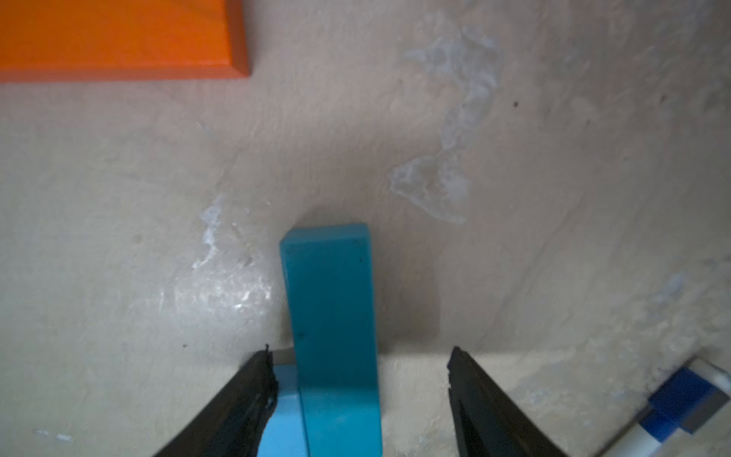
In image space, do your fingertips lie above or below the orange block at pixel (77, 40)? In the picture, the fingertips are below the orange block at pixel (77, 40).
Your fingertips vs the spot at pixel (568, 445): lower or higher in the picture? The fingertips are higher in the picture.
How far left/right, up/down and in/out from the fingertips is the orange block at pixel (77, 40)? It's 7.6 cm to the left, 9.9 cm up and 1.8 cm forward.
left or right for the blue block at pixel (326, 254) Easy: left.
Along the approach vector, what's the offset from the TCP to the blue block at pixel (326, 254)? 0.7 cm or so.
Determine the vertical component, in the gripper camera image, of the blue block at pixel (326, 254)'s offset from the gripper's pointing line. Nudge it 4.4 cm up.
